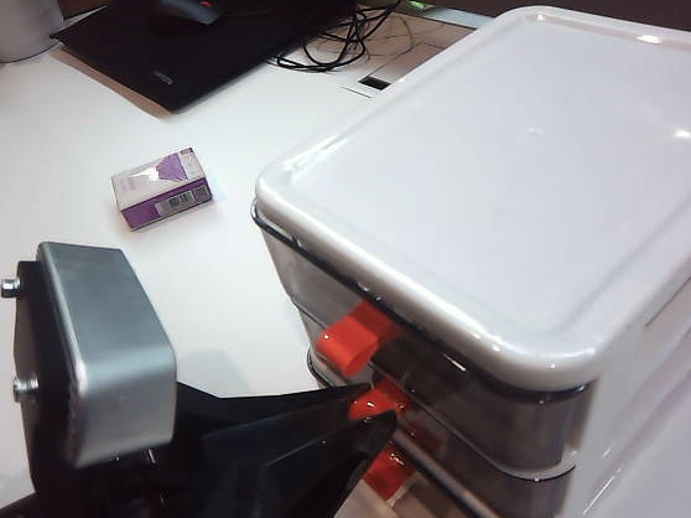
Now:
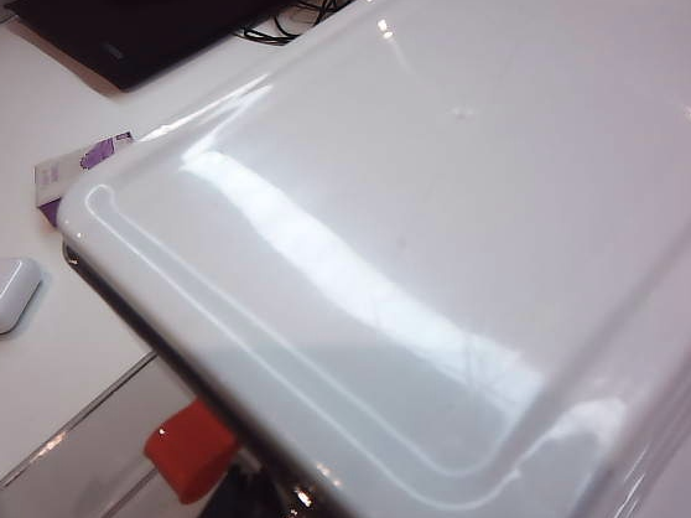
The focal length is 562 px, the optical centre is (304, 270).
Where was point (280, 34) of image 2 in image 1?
[310, 62]
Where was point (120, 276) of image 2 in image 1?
[309, 226]
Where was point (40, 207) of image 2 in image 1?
[122, 211]
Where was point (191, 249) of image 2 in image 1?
[352, 209]
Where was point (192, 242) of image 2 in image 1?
[351, 205]
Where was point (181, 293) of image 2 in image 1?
[354, 233]
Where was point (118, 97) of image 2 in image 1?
[167, 117]
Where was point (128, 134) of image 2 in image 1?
[190, 149]
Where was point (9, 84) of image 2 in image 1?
[64, 107]
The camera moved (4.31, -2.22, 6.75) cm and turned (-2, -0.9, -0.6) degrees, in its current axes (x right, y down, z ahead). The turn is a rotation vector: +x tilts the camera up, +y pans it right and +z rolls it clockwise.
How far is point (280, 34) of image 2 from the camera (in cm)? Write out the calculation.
In image 1: (310, 62)
Lens distortion: small
With the camera's turn undone = (310, 62) rotated by (2, 0.9, 0.6) degrees = (321, 39)
Disparity in x = 321 - 280 = 41 px
Pixels from centre = 321 - 304 = 17 px
Depth = (focal length × move right - pixels from centre × move ahead) / disparity = (562 × 4.31 - 17 × 6.75) / 41 = (2422.22 - 114.75) / 41 = 2307.47 / 41 = 56.3 cm
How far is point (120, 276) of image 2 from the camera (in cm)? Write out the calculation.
In image 1: (309, 226)
Lens distortion: small
With the camera's turn undone = (309, 226) rotated by (2, 0.9, 0.6) degrees = (318, 206)
Disparity in x = 318 - 120 = 198 px
Pixels from centre = 318 - 304 = 14 px
Depth = (focal length × move right - pixels from centre × move ahead) / disparity = (562 × 4.31 - 14 × 6.75) / 198 = (2422.22 - 94.5) / 198 = 2327.72 / 198 = 11.8 cm
